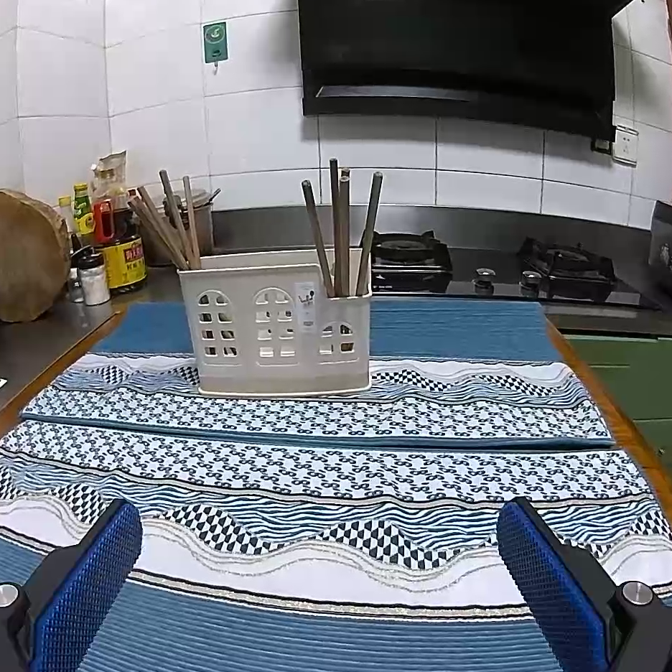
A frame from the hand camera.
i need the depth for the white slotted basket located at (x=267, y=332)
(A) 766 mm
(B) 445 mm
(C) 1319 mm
B
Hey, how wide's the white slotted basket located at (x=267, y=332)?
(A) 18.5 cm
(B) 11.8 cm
A
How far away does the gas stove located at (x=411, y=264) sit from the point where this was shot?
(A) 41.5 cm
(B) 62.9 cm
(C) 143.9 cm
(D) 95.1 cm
D
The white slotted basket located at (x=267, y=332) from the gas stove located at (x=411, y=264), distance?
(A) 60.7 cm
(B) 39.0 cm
A
